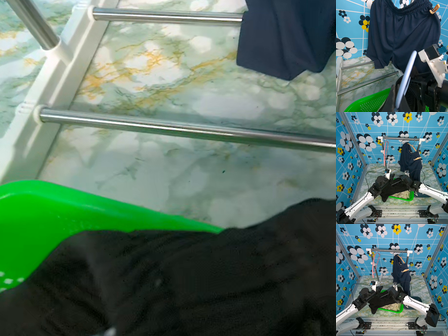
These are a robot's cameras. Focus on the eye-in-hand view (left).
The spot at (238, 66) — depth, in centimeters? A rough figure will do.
41
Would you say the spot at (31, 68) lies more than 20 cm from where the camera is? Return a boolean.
True
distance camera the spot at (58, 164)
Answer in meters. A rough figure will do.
0.41
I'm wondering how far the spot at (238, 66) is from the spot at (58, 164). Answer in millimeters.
251
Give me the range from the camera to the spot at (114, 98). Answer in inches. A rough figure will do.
17
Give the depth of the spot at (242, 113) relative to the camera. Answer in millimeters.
382
